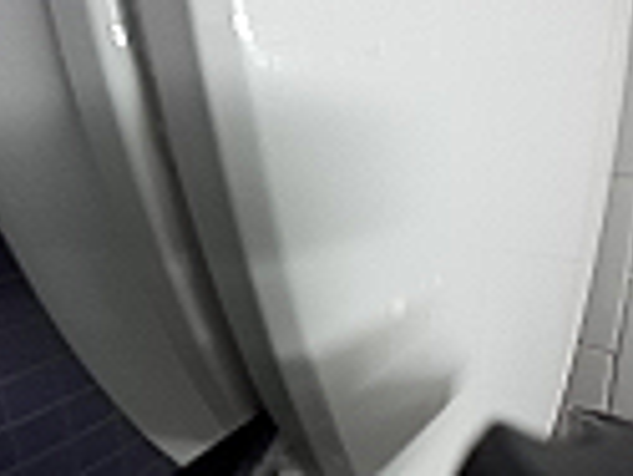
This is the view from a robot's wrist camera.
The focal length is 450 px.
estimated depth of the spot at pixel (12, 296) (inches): 18.6
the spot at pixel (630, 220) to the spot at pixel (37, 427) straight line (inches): 24.6
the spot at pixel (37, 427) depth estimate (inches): 19.8
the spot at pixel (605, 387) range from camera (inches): 15.5
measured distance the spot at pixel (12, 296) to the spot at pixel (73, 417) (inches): 6.4
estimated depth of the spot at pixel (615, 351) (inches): 15.2
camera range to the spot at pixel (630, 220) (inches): 14.4
